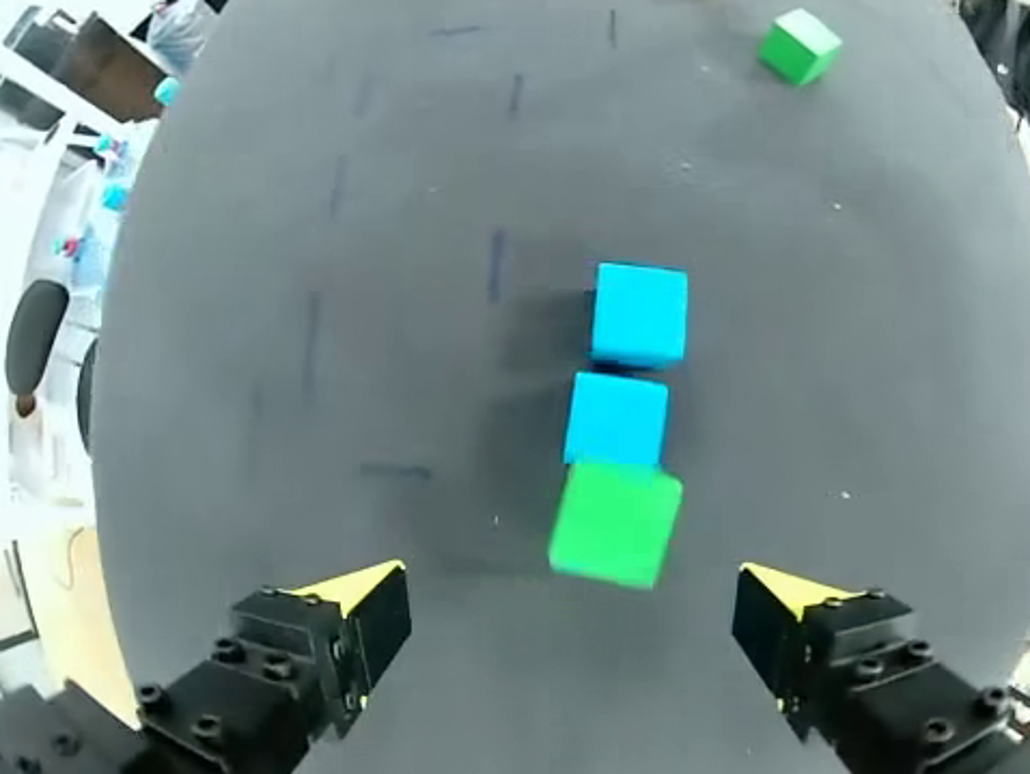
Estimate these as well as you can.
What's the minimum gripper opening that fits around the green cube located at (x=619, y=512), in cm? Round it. To fit around the green cube located at (x=619, y=512), the fingers should spread 3 cm.
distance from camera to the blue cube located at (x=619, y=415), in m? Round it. Measured from the camera, the blue cube located at (x=619, y=415) is 0.15 m away.
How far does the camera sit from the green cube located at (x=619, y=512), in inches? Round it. The green cube located at (x=619, y=512) appears at a camera distance of 4 in.
